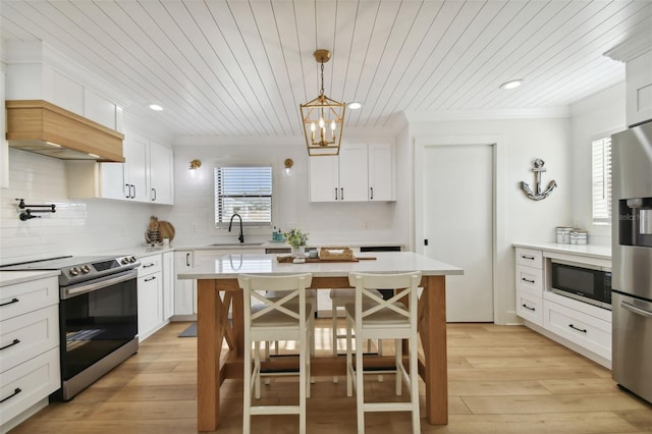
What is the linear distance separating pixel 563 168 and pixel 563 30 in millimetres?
2138

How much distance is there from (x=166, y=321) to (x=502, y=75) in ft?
15.1

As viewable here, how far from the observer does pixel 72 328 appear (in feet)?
7.68

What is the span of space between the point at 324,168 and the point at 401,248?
5.19 ft

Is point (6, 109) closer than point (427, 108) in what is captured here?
Yes

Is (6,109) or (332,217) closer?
(6,109)

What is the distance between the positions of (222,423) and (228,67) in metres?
2.65

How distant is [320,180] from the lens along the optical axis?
457cm

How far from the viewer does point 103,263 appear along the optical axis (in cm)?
269

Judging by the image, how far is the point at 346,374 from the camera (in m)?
2.32

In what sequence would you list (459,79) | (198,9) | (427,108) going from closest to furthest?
(198,9), (459,79), (427,108)

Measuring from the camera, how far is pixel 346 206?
4852 millimetres

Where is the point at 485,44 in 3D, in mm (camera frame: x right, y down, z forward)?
(1176, -1274, 2301)

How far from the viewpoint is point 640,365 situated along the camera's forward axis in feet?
7.20

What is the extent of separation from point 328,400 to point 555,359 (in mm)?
2220

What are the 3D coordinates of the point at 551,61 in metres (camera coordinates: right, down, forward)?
(1.87, -1.29, 2.59)

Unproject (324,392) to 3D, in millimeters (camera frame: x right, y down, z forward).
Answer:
(-12, 1351, 2398)

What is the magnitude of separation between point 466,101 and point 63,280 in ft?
13.4

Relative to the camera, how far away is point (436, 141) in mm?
3816

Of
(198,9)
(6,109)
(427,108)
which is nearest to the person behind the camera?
(198,9)

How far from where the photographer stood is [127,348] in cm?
299

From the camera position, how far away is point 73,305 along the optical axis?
2.35 metres

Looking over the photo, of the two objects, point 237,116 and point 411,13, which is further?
point 237,116
